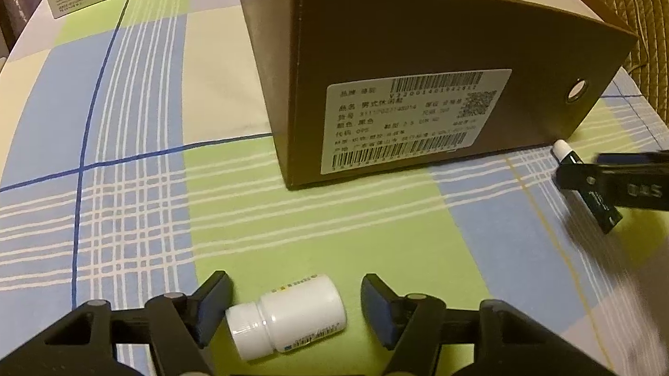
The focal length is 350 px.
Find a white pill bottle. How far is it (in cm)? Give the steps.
Pixel: (290, 322)
Opposite edges: (232, 339), (341, 299)
Size in the image = √((341 − 232)² + (339 − 299)²) = 116 px
Physical size ≈ 4.6 cm
Depth = focal length × physical size / size in the image = 350 × 4.6 / 116 = 13.9 cm
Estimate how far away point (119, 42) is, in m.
0.261
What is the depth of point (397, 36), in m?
0.116
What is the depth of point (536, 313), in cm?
15.4
